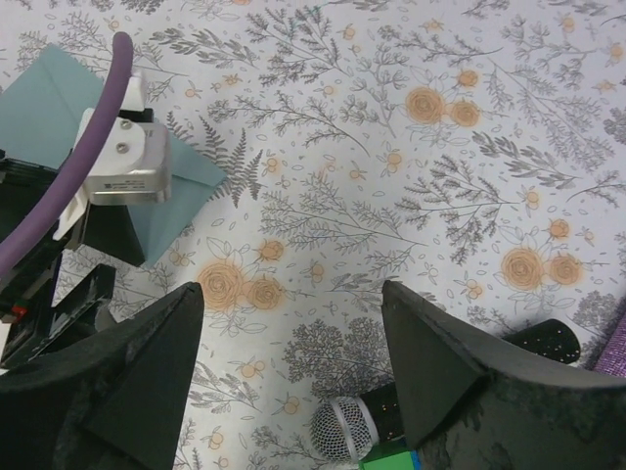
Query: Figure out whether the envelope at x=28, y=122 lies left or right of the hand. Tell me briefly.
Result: Confirmed: left.
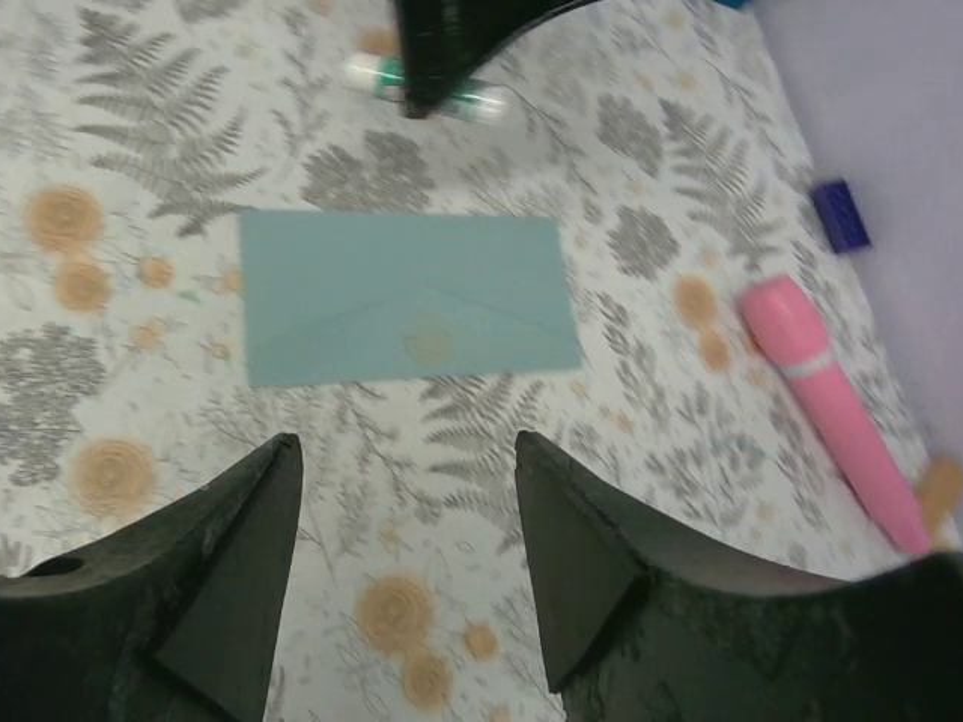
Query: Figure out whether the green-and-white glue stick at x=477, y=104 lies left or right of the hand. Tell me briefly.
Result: Confirmed: right.
